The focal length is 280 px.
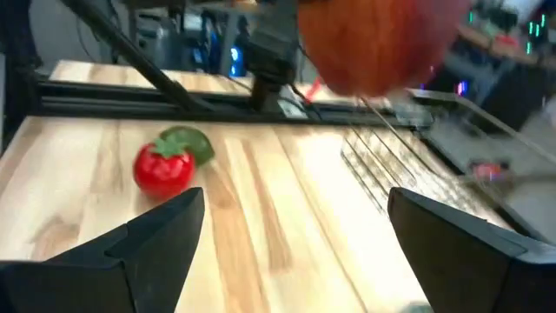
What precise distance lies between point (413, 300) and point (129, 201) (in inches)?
13.77

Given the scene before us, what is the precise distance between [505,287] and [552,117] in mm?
4419

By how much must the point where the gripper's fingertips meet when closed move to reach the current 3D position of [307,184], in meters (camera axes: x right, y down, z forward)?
(0.037, 0.027, 0.325)

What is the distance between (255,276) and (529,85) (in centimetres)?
376.2

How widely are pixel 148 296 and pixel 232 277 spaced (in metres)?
0.242

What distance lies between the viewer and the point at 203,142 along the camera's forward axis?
0.386 m

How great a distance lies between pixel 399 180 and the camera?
0.502 m

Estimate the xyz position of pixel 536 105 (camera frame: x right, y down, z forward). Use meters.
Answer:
(2.827, -0.531, 3.026)

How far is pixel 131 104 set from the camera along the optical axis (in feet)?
1.481

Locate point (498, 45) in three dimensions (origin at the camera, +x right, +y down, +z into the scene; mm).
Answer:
(2290, -1123, 2871)

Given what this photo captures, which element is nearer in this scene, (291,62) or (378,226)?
(378,226)

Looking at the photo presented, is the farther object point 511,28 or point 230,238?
point 511,28

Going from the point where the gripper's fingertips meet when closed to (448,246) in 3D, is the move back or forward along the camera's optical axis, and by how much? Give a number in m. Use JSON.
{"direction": "back", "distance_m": 0.028}

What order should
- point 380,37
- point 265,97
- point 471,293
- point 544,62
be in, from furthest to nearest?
1. point 544,62
2. point 265,97
3. point 380,37
4. point 471,293

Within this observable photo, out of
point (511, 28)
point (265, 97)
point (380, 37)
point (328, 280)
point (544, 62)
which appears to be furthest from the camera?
point (511, 28)

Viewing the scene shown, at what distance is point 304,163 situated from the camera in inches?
18.67

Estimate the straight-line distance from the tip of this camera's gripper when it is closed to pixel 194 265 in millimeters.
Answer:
226

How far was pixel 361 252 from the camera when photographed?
1.176ft

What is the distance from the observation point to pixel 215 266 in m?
0.296

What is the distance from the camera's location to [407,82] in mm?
109

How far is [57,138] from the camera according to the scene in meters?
0.378

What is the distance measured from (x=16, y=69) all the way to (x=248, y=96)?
0.337m

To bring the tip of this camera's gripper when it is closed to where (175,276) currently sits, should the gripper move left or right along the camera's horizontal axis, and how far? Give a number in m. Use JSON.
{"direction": "left", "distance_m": 0.040}

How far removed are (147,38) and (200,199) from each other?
2.763 metres

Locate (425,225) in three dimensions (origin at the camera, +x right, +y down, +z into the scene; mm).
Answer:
(48, 23, 90)

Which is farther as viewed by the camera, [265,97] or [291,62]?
[265,97]

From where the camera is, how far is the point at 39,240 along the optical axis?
27.0 centimetres
